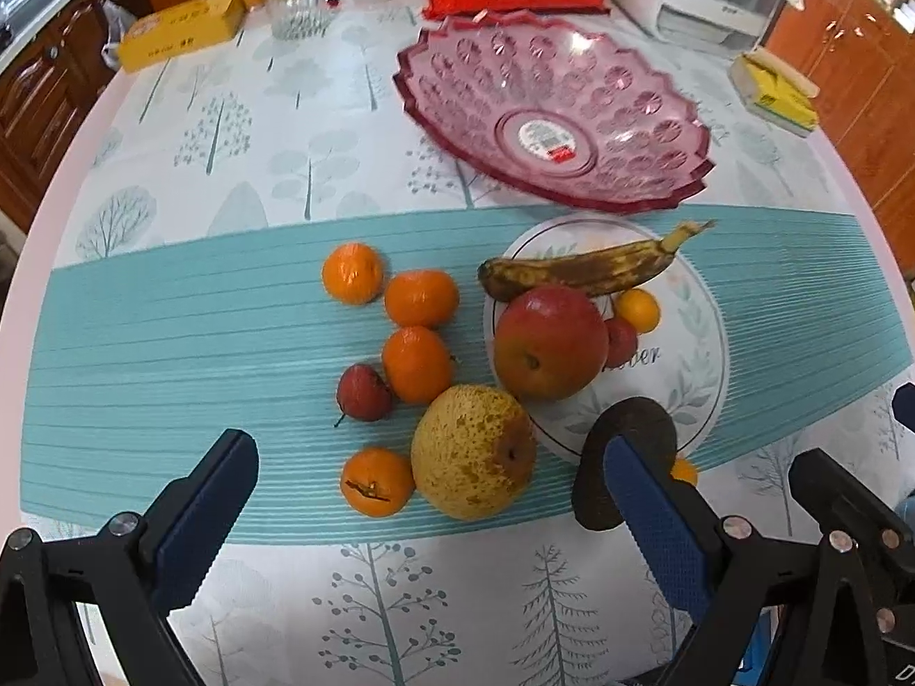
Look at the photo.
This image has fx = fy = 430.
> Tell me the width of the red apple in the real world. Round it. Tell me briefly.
About 7 centimeters across.
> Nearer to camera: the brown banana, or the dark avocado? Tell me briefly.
The nearer one is the dark avocado.
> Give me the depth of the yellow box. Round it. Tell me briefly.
42 centimeters.
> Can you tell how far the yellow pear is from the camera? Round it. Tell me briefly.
Somewhere near 19 centimeters.
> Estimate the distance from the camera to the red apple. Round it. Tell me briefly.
Roughly 22 centimeters.
